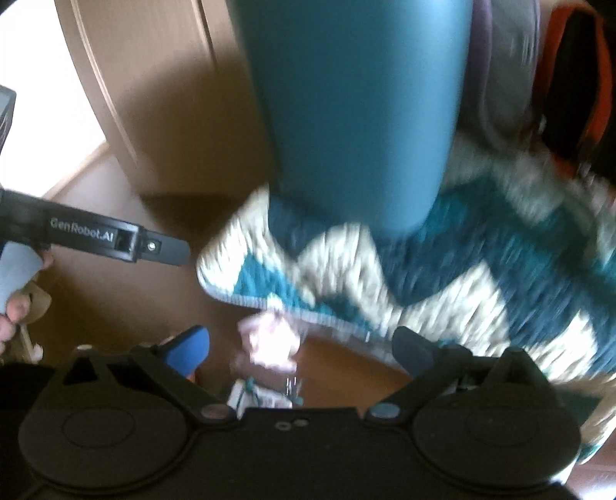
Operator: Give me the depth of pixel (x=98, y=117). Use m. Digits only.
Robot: 0.829
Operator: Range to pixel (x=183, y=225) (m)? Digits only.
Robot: 0.981
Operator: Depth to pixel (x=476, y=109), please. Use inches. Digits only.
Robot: 13.8
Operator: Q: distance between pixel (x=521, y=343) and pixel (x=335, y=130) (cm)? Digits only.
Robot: 29.0
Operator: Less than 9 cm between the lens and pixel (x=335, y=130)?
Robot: No
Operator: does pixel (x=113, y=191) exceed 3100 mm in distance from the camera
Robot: No
